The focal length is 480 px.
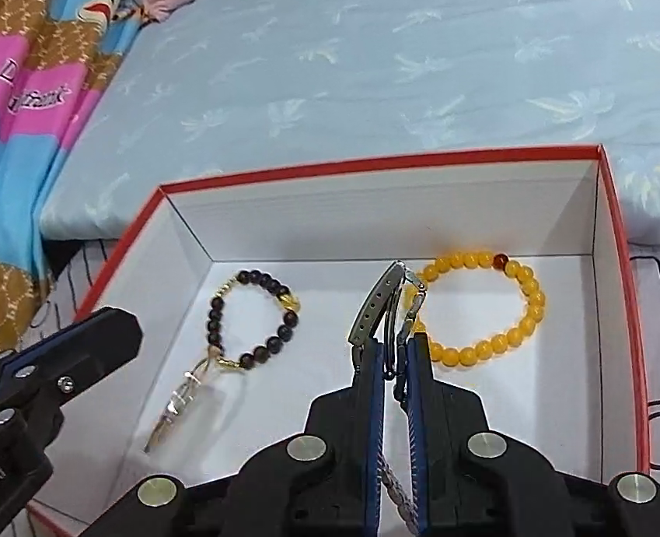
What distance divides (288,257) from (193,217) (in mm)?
60

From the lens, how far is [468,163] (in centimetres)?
19.1

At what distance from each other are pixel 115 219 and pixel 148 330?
0.109m

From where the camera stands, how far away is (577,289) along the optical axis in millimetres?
200

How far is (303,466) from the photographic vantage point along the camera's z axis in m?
0.078

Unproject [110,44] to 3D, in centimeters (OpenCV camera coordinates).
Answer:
(-32.1, -30.4, 58.0)

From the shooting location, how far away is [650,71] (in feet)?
0.752

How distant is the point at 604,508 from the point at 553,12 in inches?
14.53

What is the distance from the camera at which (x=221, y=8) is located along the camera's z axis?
0.590 m

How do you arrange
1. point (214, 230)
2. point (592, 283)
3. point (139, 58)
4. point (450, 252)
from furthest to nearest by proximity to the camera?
point (139, 58)
point (214, 230)
point (450, 252)
point (592, 283)

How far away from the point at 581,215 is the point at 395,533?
0.507 feet

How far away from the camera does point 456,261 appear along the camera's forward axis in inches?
9.02

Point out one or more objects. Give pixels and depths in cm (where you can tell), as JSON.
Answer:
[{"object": "yellow bead bracelet", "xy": [473, 354]}, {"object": "red box", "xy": [379, 171], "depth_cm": 20.8}, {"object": "silver watch", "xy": [387, 303], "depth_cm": 14.0}, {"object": "thin gold bangle", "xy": [181, 405]}, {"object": "dark bead bracelet", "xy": [212, 327]}]

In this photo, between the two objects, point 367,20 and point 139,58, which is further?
point 139,58

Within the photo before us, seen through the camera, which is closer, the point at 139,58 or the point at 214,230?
the point at 214,230

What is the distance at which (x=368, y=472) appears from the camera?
7.9 cm

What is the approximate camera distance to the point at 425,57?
31.5cm

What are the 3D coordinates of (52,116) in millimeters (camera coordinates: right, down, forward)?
(-299, -151, 431)
